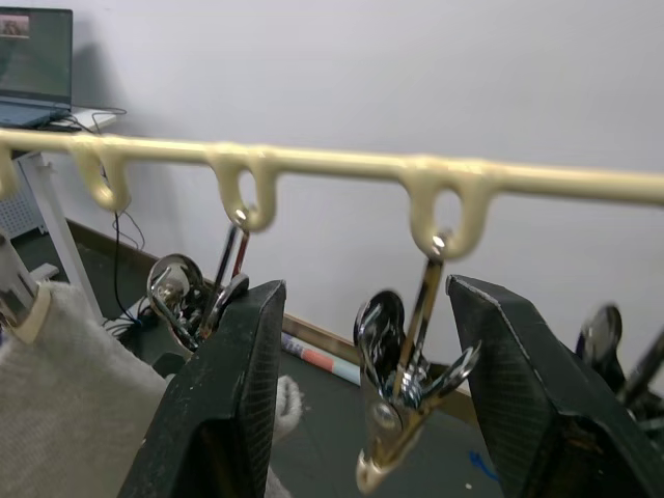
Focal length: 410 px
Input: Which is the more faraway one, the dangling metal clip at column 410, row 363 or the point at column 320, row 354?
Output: the point at column 320, row 354
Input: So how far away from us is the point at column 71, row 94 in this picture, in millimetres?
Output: 931 millimetres
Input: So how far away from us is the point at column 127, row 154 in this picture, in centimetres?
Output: 11.8 centimetres
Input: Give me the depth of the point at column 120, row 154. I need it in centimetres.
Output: 11.8 centimetres
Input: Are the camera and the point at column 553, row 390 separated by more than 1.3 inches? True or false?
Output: true
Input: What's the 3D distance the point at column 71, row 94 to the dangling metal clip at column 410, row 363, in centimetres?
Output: 110.7 centimetres
